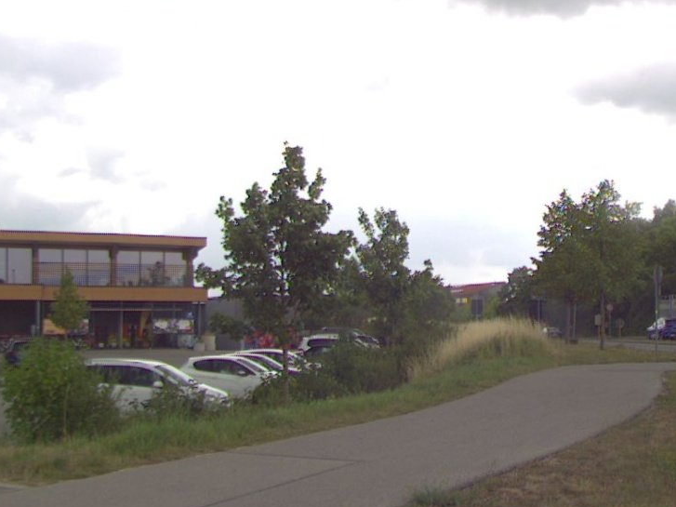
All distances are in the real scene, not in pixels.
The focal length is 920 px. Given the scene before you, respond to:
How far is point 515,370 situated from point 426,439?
1116 cm

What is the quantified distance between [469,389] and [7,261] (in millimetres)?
72058

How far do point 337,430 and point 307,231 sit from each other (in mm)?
9212

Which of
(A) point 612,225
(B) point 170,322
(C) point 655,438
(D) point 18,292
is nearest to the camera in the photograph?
(C) point 655,438

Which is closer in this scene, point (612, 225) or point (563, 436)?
point (563, 436)

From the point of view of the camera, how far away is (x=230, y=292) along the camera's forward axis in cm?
2001

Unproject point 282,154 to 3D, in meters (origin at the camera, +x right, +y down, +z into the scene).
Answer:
(-1.15, -2.04, 20.39)

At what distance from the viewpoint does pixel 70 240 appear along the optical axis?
69845 mm

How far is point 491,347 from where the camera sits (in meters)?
26.3

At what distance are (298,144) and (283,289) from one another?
326cm

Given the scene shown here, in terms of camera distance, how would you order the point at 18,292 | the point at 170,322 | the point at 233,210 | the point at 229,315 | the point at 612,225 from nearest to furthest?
the point at 229,315 → the point at 233,210 → the point at 612,225 → the point at 18,292 → the point at 170,322

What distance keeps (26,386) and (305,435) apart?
4325 millimetres

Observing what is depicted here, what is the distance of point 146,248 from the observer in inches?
2856

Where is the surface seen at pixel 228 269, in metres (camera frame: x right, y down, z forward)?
(-2.40, 0.34, 21.03)

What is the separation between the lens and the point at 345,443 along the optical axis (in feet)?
31.1

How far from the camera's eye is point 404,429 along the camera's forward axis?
34.3 ft

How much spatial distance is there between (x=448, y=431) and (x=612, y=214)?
24723 millimetres

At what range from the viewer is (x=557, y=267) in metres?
38.9

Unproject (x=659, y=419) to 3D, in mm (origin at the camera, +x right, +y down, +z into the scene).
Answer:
(3880, 1915, 10719)

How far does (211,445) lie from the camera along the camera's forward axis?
9640 mm

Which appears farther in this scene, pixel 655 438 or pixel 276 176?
pixel 276 176

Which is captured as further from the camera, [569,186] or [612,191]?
[569,186]

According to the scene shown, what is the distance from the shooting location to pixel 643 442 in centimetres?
878
